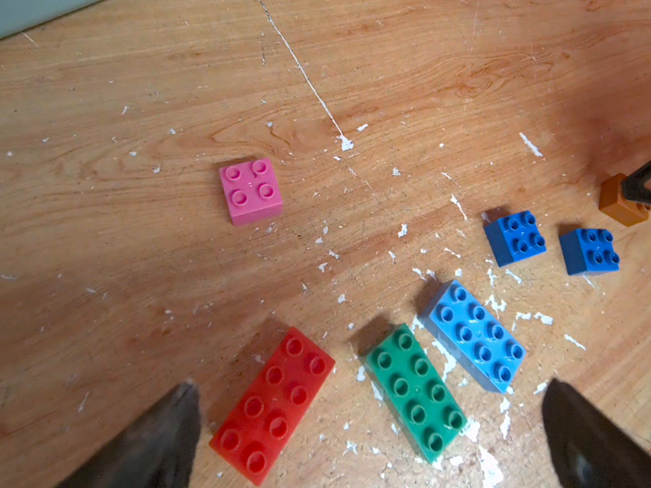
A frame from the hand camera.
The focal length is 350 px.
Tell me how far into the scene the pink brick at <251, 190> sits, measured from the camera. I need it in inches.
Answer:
8.6in
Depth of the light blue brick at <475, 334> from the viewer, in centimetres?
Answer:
22.4cm
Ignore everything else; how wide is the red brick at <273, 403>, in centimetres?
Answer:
3.2cm
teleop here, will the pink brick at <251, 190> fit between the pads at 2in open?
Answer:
yes
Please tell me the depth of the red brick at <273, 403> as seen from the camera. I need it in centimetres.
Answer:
18.1cm
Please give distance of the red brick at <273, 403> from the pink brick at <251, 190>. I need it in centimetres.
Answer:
11.4cm
